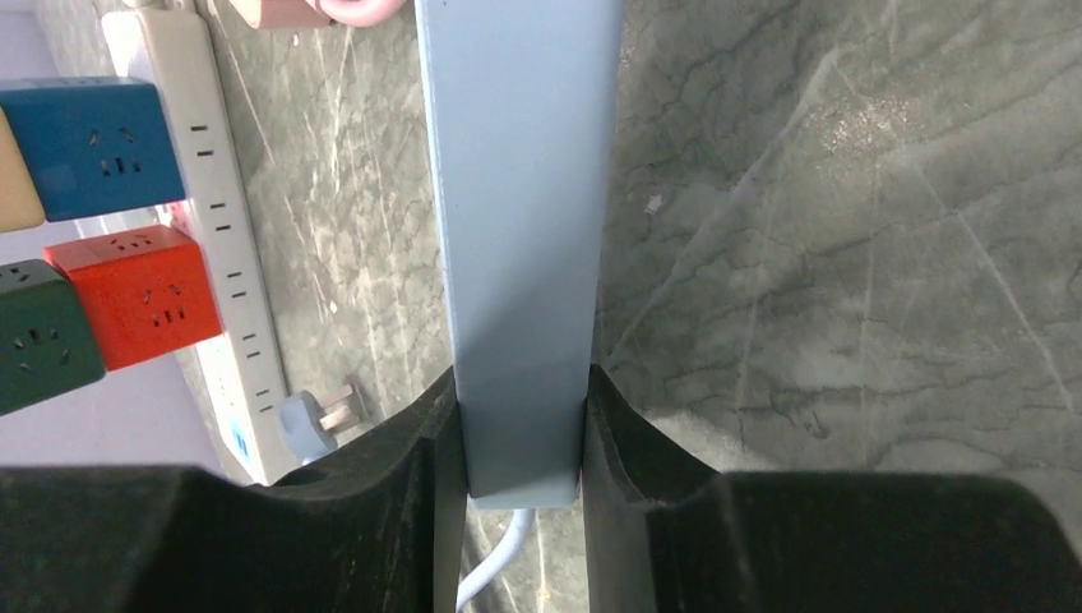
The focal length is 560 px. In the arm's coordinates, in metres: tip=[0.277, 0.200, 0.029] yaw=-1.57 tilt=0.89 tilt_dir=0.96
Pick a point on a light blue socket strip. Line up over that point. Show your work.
Light blue socket strip: pixel (519, 58)
Spot straight below the gripper: (579, 349)
Offset right in the picture ≈ 0.035 m, after correcting for the viewing angle (in raw pixels, the point is left of the landing spot)
Offset up in the picture ≈ 0.077 m
Picture right, in the arm's axes = (cos(yaw), sin(yaw)) = (cos(-1.57), sin(-1.57)) = (0.001, -1.000)
Picture up, in the arm's axes = (-sin(yaw), cos(yaw)) = (1.000, 0.001)
Move = offset right · picture right + offset up · picture up = 0.035 · (0.001, -1.000) + 0.077 · (1.000, 0.001) = (0.077, -0.035) m
Target = tip + move = (0.277, 0.200) + (0.077, -0.035) = (0.354, 0.165) m
Distance to move = √(0.077² + (-0.035)²) = 0.085 m
Lined up already (within 0.02 m)? 0.085 ≥ 0.02, so no
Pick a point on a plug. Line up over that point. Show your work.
Plug: pixel (88, 121)
Spot straight below the gripper: (579, 349)
Offset right in the picture ≈ -0.246 m
Offset up in the picture ≈ 0.053 m
Picture right, in the arm's axes = (cos(yaw), sin(yaw)) = (cos(-1.57), sin(-1.57)) = (0.001, -1.000)
Picture up, in the arm's axes = (-sin(yaw), cos(yaw)) = (1.000, 0.001)
Move = offset right · picture right + offset up · picture up = -0.246 · (0.001, -1.000) + 0.053 · (1.000, 0.001) = (0.053, 0.246) m
Target = tip + move = (0.277, 0.200) + (0.053, 0.246) = (0.330, 0.446) m
Distance to move = √(0.053² + 0.246²) = 0.252 m
Lined up already (within 0.02 m)? 0.252 ≥ 0.02, so no
